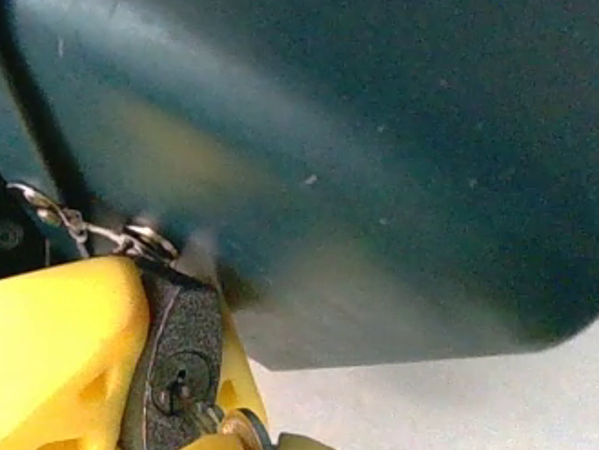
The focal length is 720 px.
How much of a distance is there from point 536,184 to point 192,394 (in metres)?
0.07

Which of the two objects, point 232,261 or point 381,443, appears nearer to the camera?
point 232,261

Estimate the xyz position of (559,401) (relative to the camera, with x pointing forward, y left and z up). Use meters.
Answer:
(0.194, -0.069, -0.047)

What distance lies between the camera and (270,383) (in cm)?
31.5

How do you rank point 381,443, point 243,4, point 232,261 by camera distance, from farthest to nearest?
point 381,443 → point 232,261 → point 243,4

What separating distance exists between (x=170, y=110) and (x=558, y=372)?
16.3 cm

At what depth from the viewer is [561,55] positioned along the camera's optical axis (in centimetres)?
6.0

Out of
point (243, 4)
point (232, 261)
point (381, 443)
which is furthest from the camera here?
point (381, 443)

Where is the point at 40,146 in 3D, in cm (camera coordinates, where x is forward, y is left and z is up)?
(9.3, 3.5, 1.0)

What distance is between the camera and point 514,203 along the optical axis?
59 mm

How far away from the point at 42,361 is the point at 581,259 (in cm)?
8.1

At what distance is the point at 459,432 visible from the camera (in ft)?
0.73

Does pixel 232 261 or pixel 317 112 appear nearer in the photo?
pixel 317 112

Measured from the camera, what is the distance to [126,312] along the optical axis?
111 millimetres

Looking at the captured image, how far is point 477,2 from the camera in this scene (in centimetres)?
6.0

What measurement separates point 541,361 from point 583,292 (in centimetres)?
14.8

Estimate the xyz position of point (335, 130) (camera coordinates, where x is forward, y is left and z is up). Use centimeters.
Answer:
(5.8, -0.3, 0.8)

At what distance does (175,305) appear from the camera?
111mm

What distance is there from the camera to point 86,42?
60 millimetres

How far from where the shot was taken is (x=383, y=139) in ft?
0.19

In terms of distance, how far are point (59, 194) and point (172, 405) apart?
3.9 centimetres

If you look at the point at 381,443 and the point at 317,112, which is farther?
the point at 381,443

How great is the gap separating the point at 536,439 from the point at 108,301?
0.449 ft
